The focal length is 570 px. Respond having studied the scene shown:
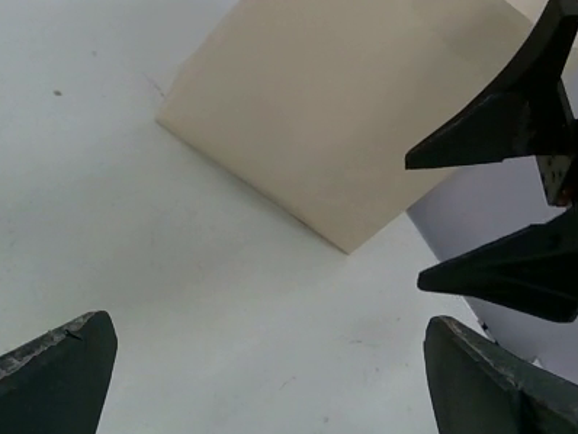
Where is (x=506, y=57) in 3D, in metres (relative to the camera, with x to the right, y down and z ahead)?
(0.172, -0.126, 0.461)

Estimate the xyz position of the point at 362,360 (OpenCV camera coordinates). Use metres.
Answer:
(0.075, 0.148, 0.577)

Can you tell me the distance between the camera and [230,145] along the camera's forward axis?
0.574 m

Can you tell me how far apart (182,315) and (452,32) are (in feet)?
1.037

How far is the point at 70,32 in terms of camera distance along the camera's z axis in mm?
552

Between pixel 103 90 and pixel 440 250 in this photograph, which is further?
pixel 440 250

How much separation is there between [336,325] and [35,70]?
1.204 ft

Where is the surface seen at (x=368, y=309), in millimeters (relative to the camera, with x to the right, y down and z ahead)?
(87, 103, 625)

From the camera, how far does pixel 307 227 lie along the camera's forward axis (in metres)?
0.629

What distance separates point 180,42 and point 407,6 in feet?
0.939

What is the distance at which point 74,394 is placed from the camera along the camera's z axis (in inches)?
4.75

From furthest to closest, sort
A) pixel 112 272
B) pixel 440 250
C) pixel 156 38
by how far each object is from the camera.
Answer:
pixel 440 250
pixel 156 38
pixel 112 272

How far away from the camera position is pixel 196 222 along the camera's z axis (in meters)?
0.531

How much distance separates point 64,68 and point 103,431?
325mm

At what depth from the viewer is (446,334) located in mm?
128

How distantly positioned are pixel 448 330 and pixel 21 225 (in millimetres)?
376

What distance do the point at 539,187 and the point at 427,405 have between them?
317 mm

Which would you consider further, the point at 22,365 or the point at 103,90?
the point at 103,90

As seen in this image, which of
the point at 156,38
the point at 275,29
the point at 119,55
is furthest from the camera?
the point at 156,38

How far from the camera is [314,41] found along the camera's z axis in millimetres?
496

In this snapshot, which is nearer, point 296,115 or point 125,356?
point 125,356

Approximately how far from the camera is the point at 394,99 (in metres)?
0.513

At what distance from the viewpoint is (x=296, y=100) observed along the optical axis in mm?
532
